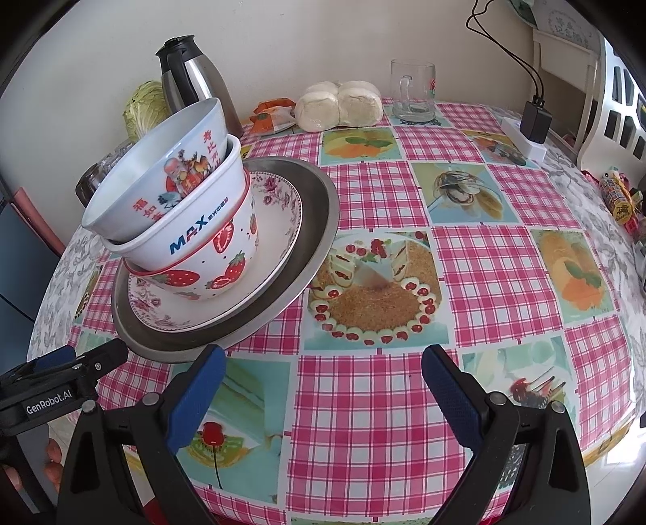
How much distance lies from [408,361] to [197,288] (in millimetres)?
158

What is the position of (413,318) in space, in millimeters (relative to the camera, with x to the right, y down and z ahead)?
(72, 32, 185)

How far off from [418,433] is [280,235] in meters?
0.189

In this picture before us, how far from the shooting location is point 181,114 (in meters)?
0.135

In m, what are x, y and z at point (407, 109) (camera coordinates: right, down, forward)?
(0.151, -0.297, 0.344)

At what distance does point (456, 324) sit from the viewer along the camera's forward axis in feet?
0.572

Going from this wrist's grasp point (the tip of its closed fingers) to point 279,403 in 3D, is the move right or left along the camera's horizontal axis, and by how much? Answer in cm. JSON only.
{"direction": "left", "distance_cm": 3.3}

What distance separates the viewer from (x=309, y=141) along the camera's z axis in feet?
1.180

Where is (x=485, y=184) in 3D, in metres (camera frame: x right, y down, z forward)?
(0.211, -0.119, 0.251)

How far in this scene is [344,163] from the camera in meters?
0.313

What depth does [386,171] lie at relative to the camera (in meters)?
0.291

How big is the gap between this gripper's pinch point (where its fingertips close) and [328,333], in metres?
0.063

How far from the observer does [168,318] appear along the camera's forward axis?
17.4cm

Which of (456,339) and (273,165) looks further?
(273,165)

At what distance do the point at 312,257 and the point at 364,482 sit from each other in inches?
6.24

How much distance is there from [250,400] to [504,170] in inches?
16.54

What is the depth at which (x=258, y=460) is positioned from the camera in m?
0.139

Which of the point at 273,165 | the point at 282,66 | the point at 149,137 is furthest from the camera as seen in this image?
the point at 282,66

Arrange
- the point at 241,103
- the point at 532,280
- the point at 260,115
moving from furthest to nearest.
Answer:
the point at 241,103 → the point at 260,115 → the point at 532,280

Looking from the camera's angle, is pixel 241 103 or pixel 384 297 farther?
pixel 241 103

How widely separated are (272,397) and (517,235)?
11.33 inches

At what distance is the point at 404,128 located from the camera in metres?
0.353

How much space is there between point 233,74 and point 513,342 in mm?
717

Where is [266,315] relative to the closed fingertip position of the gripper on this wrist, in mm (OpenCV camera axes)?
(-32, -15, 6)

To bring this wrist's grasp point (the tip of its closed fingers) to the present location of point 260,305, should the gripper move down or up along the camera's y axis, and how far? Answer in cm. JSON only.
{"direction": "up", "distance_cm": 2.0}

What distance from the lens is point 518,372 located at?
14.0 cm

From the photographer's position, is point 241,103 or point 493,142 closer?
point 493,142
